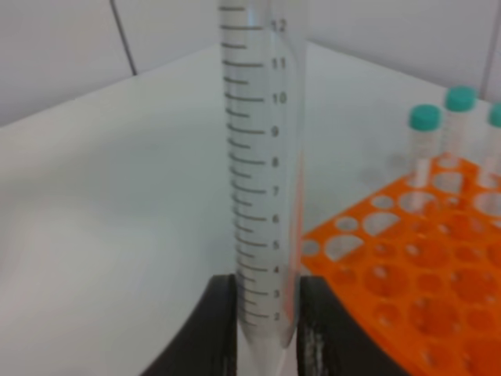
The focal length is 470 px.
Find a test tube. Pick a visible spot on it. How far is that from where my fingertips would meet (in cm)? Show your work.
Where the fingertips would meet: at (267, 312), depth ≈ 12.0 cm
Test tube: at (462, 97), depth ≈ 33.9 cm
Ahead = object depth − fingertip depth = 33.9 − 12.0 = 21.9 cm
Right of the fingertips ≈ 14.7 cm
Down from the fingertips ≈ -9.7 cm
Distance = √(ahead² + right² + down²) = √(21.9² + 14.7² + (-9.7)²) = 28.1 cm
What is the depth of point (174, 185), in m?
0.492
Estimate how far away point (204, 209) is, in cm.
45.7
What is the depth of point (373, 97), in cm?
58.5
